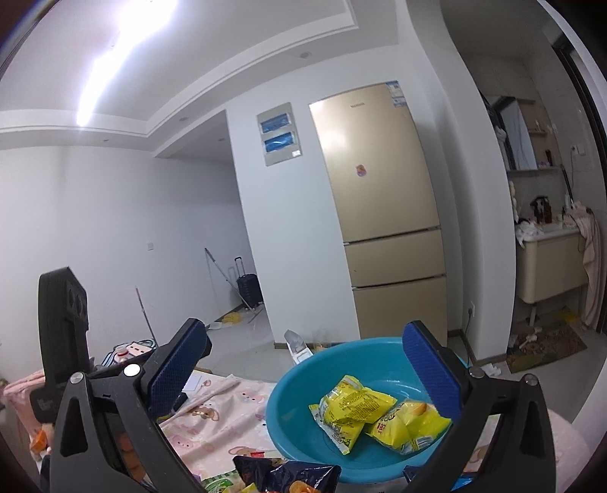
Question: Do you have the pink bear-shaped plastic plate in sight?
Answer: No.

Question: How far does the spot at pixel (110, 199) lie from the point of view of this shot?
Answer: It's 5.9 feet away.

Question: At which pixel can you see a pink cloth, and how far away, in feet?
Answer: (220, 417), 1.3 feet

